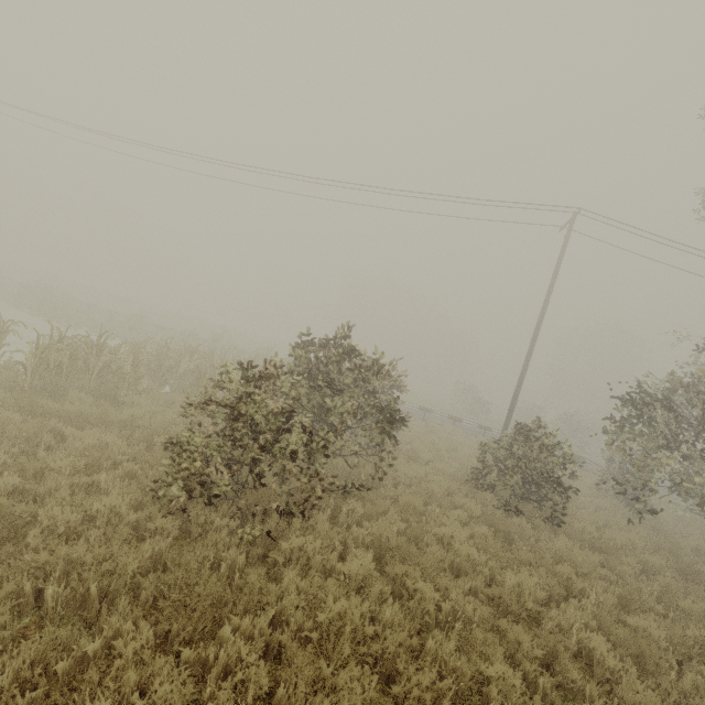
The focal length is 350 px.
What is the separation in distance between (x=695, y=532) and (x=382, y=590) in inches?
646

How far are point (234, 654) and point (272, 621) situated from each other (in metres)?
0.91

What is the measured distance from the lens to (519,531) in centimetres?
893

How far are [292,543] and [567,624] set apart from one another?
4.49 m

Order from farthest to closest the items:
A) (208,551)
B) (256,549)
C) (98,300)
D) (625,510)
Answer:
(98,300), (625,510), (256,549), (208,551)

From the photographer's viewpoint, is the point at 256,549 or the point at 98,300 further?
the point at 98,300

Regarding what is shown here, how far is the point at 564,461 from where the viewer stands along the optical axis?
9766 millimetres

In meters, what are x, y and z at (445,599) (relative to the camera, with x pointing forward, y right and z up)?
(5.43, 1.43, -3.81)

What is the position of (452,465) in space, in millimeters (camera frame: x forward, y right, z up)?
(13727, 3882, -4397)

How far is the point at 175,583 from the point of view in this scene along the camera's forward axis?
13.3ft

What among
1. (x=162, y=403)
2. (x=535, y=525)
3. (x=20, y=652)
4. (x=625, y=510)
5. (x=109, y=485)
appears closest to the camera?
(x=20, y=652)

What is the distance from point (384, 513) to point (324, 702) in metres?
5.42

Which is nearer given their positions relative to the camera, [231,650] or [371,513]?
[231,650]

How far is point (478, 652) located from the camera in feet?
14.4

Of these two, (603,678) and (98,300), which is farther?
(98,300)

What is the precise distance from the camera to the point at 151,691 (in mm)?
3029

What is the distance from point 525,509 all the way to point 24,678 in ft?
34.4

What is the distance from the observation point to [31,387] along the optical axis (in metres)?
8.45

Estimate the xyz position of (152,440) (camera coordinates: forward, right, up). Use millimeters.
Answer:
(7941, -4504, -1973)

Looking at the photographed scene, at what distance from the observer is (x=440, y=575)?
596 cm
